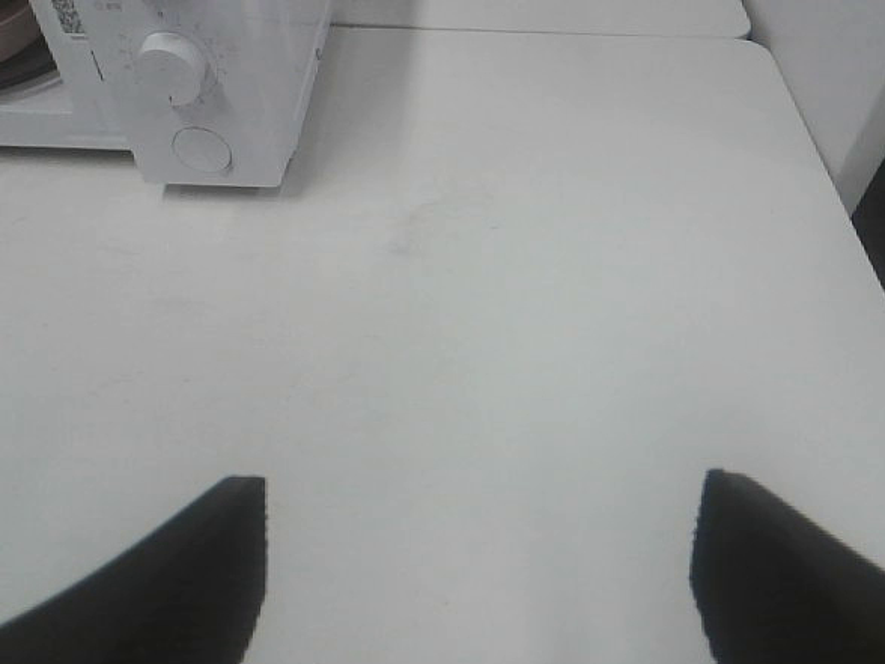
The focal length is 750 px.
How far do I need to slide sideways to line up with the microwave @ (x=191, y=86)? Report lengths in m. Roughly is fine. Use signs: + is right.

-0.16

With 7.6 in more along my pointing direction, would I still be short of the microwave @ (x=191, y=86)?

yes

